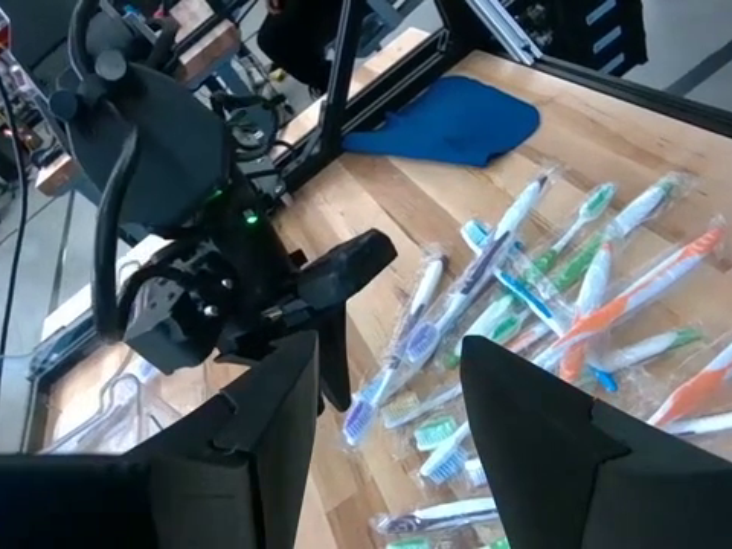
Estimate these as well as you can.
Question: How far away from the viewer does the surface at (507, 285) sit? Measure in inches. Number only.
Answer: 15.2

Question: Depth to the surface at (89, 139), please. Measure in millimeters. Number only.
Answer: 211

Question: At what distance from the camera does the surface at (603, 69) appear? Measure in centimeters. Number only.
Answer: 74.9

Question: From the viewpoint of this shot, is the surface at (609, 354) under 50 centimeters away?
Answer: Yep

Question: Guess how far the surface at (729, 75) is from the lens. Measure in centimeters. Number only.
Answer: 160.0

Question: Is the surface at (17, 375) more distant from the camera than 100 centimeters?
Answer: Nope

